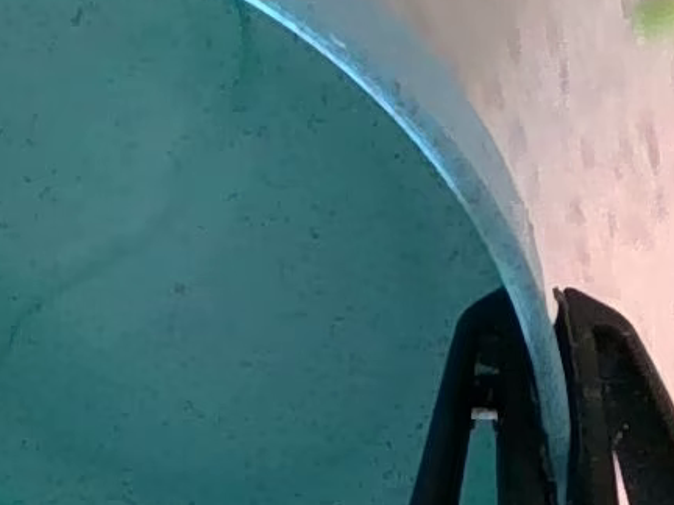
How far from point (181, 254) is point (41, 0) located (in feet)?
0.136

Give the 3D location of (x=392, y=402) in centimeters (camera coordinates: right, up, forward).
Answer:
(0.9, -2.5, 16.2)

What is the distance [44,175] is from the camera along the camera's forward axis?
0.155 metres

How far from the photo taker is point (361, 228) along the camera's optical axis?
6.12 inches

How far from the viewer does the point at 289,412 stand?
16.7cm

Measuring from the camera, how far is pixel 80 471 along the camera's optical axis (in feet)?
0.543

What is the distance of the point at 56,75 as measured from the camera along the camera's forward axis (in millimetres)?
149

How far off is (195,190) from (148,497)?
2.03 inches

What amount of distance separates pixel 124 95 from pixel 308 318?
0.141 feet

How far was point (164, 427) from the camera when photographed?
16.9cm

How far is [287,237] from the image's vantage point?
0.159 m

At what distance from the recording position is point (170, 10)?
146mm

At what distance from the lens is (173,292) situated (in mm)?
164

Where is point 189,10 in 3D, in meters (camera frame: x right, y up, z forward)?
(-0.020, 0.033, 0.146)

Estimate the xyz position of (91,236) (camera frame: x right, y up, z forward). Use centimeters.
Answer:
(-3.7, 0.2, 16.1)

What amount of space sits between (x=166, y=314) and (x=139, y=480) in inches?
1.12
